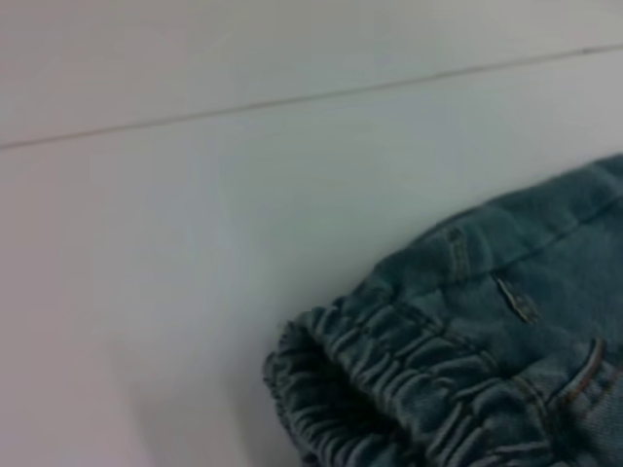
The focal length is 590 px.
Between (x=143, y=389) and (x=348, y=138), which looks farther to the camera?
(x=348, y=138)

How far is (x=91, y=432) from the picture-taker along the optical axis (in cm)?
21.2

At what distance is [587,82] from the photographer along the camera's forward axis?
0.45 meters

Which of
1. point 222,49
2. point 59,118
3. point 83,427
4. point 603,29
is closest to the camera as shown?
point 83,427

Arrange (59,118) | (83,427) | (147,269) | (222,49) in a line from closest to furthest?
1. (83,427)
2. (147,269)
3. (59,118)
4. (222,49)

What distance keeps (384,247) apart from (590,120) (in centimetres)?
21.3

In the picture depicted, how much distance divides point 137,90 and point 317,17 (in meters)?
0.17

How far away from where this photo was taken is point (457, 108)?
39.4 centimetres

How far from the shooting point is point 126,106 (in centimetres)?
33.8

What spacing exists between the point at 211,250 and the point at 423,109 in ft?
0.61

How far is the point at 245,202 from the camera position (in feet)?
0.99

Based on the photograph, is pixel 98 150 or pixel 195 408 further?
pixel 98 150

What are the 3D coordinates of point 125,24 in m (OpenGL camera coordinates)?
(-0.119, 0.141, -0.397)

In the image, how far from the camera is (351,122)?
0.36 metres

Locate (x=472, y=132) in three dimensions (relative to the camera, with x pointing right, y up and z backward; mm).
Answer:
(106, 66, -377)

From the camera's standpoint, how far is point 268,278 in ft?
0.89

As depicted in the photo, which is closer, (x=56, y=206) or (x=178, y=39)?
(x=56, y=206)

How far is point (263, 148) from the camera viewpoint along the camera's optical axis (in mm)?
333

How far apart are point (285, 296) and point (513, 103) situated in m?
0.24

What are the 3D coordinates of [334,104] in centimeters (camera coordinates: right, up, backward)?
(1.8, 8.3, -37.3)

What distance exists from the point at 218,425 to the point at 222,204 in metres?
0.12

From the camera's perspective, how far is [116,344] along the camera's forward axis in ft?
0.78
